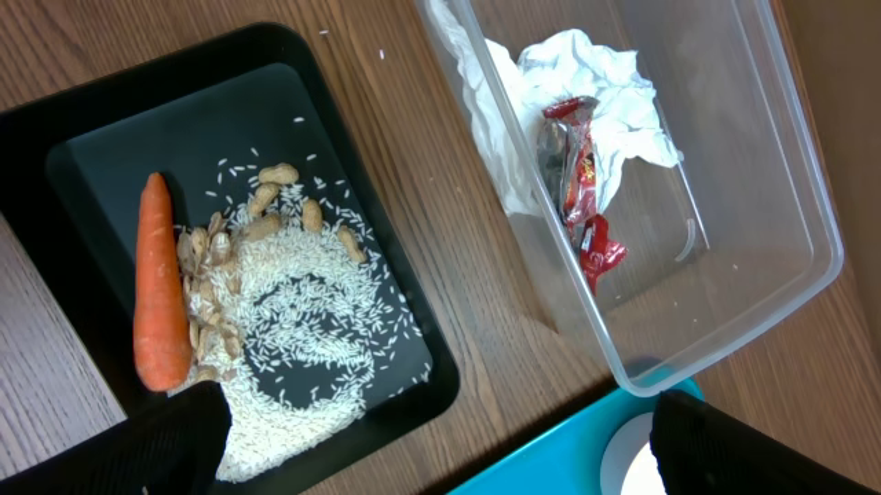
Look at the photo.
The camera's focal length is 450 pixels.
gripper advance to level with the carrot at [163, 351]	0.143 m.
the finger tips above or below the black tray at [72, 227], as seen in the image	Below.
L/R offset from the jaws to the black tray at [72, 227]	Left: 0.232 m.
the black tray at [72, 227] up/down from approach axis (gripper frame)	Down: 0.038 m.
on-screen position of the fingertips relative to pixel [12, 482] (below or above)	Above.
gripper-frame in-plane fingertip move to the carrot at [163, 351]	Left: 0.169 m, down: 0.102 m.
